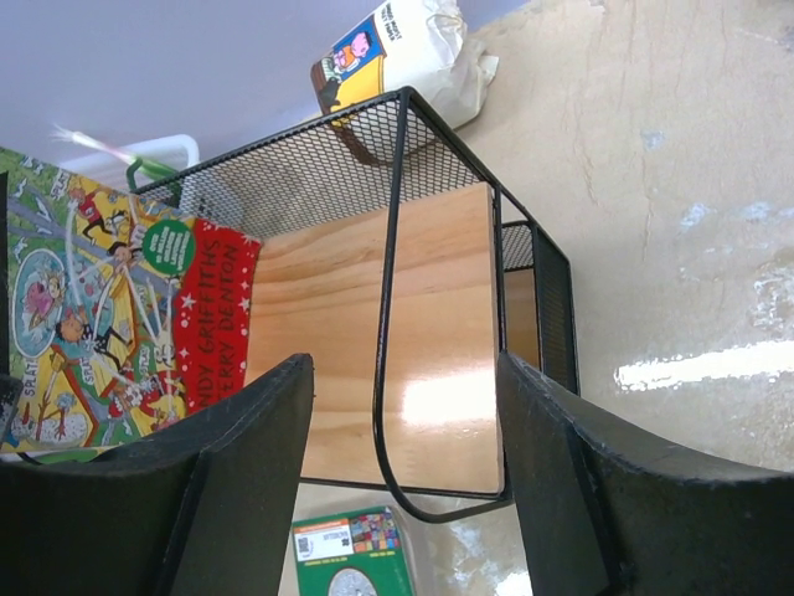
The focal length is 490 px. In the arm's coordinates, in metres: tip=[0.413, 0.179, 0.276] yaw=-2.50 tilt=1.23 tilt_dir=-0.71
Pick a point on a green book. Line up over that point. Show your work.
Green book: at (349, 553)
Going straight down, the gripper lands at: (591, 415)
Error right in the picture ≈ -0.203 m
Error up in the picture ≈ -0.107 m
Picture right, in the arm's axes = (cos(yaw), sin(yaw)) = (cos(-2.50), sin(-2.50)) = (-0.801, -0.598)
Picture up, in the arm's axes = (-sin(yaw), cos(yaw)) = (0.598, -0.801)
Move = error right * picture right + error up * picture up = -0.203 * (-0.801, -0.598) + (-0.107) * (0.598, -0.801) = (0.099, 0.207) m
New position = tip + move = (0.413, 0.179) + (0.099, 0.207) = (0.512, 0.386) m
Length of the move = sqrt(0.099^2 + 0.207^2) = 0.229 m
Lined up before the move (within 0.02 m)? 0.229 >= 0.02, so no
